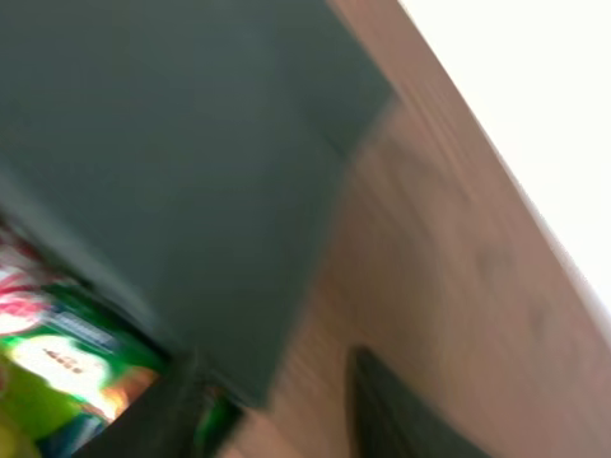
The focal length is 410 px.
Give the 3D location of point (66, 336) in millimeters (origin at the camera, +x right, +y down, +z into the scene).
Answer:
(-79, 36, 131)

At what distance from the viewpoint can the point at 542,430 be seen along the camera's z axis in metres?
0.402

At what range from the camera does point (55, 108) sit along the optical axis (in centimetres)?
13.1

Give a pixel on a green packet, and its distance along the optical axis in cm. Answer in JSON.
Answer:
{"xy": [71, 363], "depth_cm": 13.0}

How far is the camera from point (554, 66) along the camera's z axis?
12.66 inches

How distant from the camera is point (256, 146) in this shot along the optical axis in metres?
0.211

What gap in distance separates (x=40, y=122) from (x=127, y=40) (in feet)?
0.213

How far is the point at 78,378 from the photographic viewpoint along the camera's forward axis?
130mm

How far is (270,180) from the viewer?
0.686 feet

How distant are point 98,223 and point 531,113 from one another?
0.353 m

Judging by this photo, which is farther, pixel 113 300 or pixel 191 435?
pixel 113 300

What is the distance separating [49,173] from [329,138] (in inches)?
7.35

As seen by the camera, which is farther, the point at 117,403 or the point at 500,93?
the point at 500,93

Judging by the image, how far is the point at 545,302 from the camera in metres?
0.418

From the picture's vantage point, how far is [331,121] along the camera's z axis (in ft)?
0.919

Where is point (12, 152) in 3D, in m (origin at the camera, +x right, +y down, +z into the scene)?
(-0.087, -0.023, 0.115)

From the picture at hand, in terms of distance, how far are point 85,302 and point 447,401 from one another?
11.45 inches

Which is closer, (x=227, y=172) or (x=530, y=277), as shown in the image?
(x=227, y=172)
